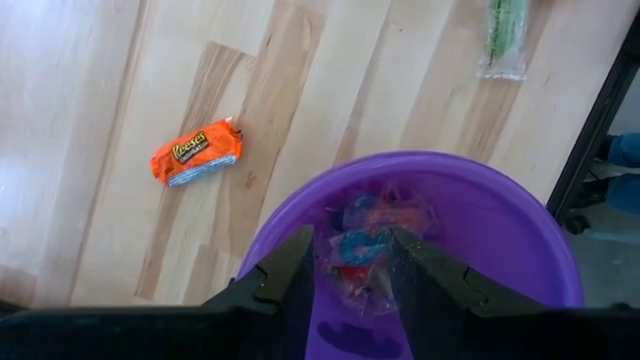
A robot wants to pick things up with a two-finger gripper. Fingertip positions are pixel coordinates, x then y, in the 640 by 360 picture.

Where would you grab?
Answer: [[184, 122], [215, 184]]

